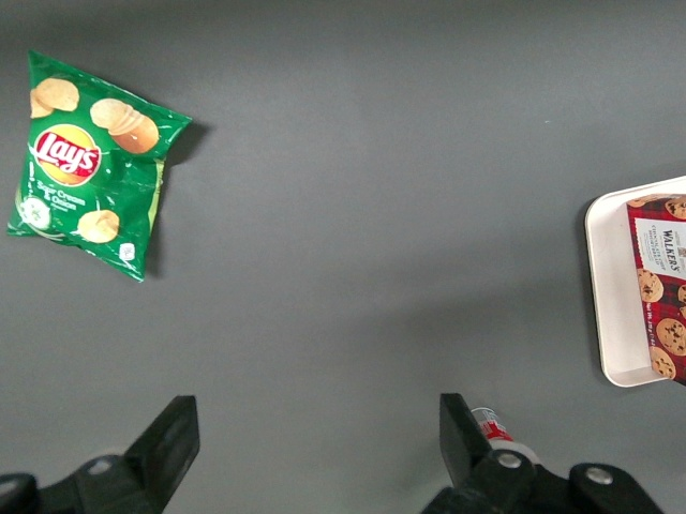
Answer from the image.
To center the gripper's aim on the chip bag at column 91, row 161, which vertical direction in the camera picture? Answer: up
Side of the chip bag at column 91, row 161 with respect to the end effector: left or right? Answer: left
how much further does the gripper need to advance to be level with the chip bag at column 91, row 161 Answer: approx. 28.4 cm
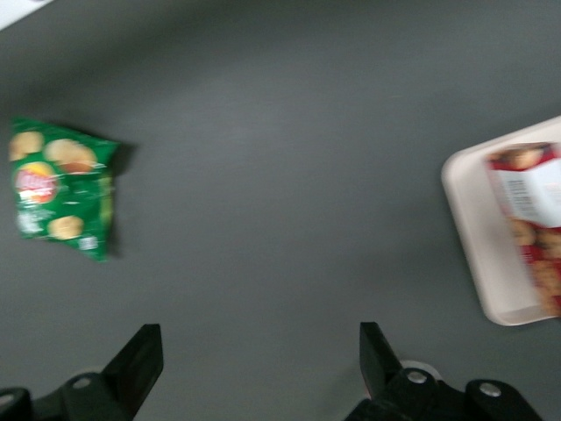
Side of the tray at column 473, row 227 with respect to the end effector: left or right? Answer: right
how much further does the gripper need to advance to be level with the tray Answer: approx. 31.0 cm
